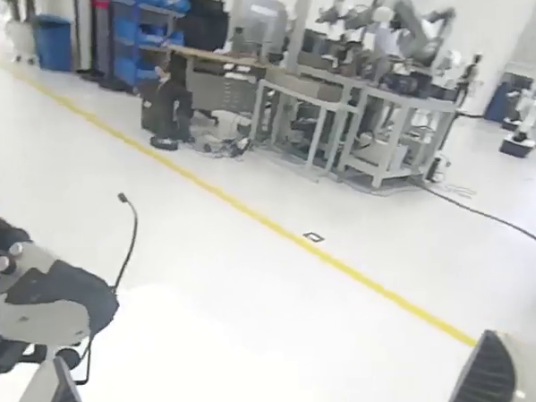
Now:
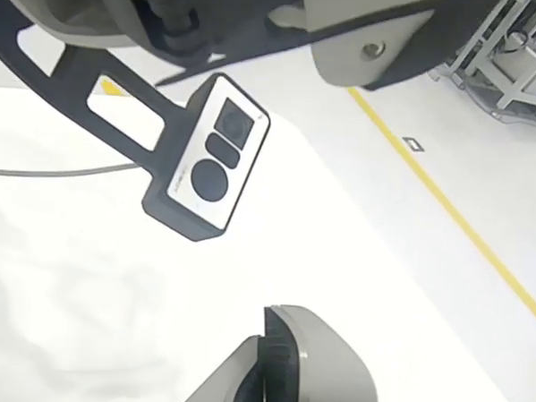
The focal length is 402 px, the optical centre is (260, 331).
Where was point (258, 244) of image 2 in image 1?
[149, 393]
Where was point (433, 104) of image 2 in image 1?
[321, 200]
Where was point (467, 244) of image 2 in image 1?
[387, 302]
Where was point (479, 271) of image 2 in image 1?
[405, 321]
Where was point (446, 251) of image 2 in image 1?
[371, 313]
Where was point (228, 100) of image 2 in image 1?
[61, 347]
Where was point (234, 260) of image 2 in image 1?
out of view
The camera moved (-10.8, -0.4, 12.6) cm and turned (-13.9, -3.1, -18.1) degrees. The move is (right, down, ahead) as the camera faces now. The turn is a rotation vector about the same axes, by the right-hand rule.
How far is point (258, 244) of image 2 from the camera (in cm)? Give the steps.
Match in image 1: (149, 393)
Lens distortion: small
Corrected for the turn = (149, 393) rotated by (13.9, 3.1, 18.1) degrees = (173, 263)
Disparity in x = 173 - 258 = -85 px
Pixels from centre = 173 - 260 = -87 px
Depth = (focal length * move right - pixels from centre * move ahead) / disparity = (402 * (-10.8) - (-87) * 12.6) / (-85) = (-4341.6 - (-1096.2)) / (-85) = -3245.4 / (-85) = 38.2 cm
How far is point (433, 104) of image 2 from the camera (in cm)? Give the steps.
Match in image 1: (321, 200)
Lens distortion: small
Corrected for the turn = (321, 200) rotated by (13.9, 3.1, 18.1) degrees = (411, 113)
Disparity in x = 411 - 433 = -22 px
Pixels from centre = 411 - 260 = 151 px
Depth = (focal length * move right - pixels from centre * move ahead) / disparity = (402 * (-10.8) - 151 * 12.6) / (-22) = (-4341.6 - 1902.6) / (-22) = -6244.2 / (-22) = 283.8 cm
